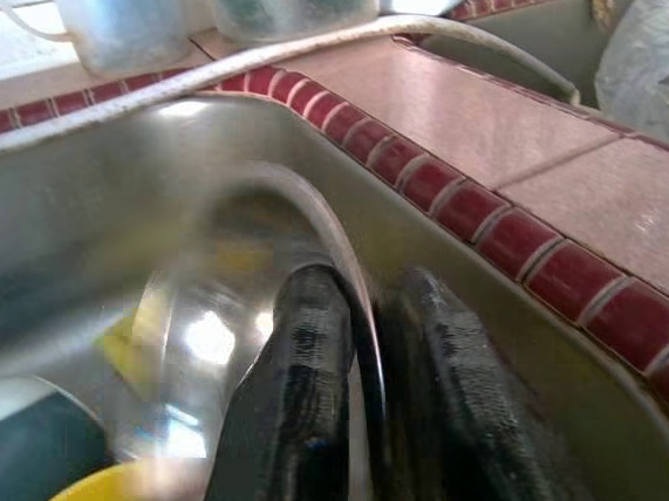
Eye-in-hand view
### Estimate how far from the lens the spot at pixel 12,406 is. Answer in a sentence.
From the lens, the spot at pixel 12,406 is about 0.205 m away.

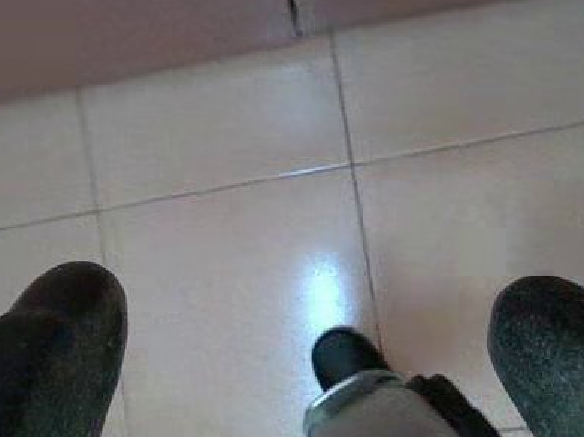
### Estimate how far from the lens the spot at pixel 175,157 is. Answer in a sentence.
From the lens, the spot at pixel 175,157 is about 0.668 m away.

